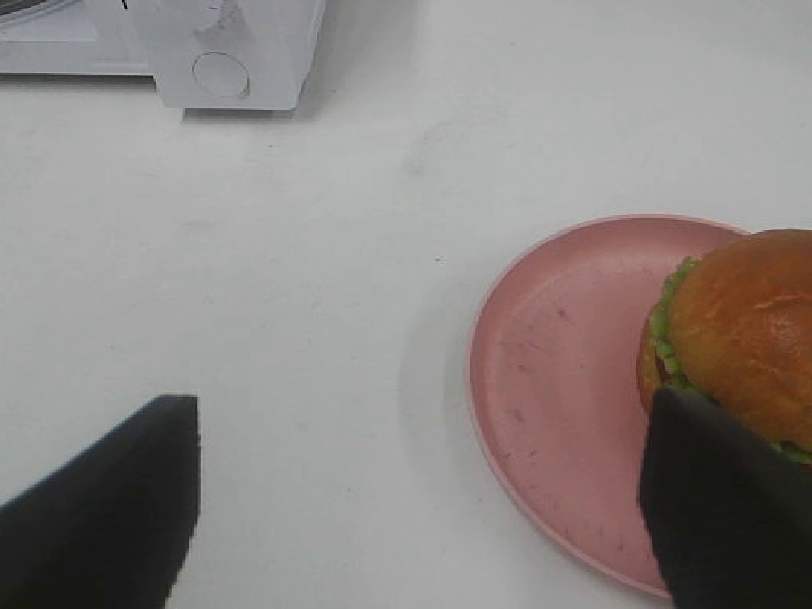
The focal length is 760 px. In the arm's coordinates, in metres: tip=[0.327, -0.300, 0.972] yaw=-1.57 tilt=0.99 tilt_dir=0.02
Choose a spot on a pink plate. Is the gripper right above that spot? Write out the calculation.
Pink plate: at (559, 386)
Spot straight below the gripper: below the picture
Error right in the picture: about 0.069 m
Error up in the picture: about 0.124 m
Picture right, in the arm's axes = (cos(yaw), sin(yaw)) = (cos(-1.57), sin(-1.57)) = (0.001, -1.000)
Picture up, in the arm's axes = (-sin(yaw), cos(yaw)) = (1.000, 0.001)
Move = error right * picture right + error up * picture up = 0.069 * (0.001, -1.000) + 0.124 * (1.000, 0.001) = (0.124, -0.069) m
Goal = tip + move = (0.327, -0.300) + (0.124, -0.069) = (0.451, -0.369) m
Distance to move = sqrt(0.124^2 + (-0.069)^2) = 0.142 m
Lined up (within 0.02 m)? 0.142 >= 0.02, so no
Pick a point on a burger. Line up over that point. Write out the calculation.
Burger: at (780, 348)
Spot straight below the gripper: below the picture
Error right in the picture: about 0.139 m
Error up in the picture: about 0.097 m
Picture right, in the arm's axes = (cos(yaw), sin(yaw)) = (cos(-1.57), sin(-1.57)) = (0.001, -1.000)
Picture up, in the arm's axes = (-sin(yaw), cos(yaw)) = (1.000, 0.001)
Move = error right * picture right + error up * picture up = 0.139 * (0.001, -1.000) + 0.097 * (1.000, 0.001) = (0.097, -0.139) m
Goal = tip + move = (0.327, -0.300) + (0.097, -0.139) = (0.424, -0.439) m
Distance to move = sqrt(0.097^2 + (-0.139)^2) = 0.169 m
Lined up before the move (within 0.02 m)? 0.169 >= 0.02, so no
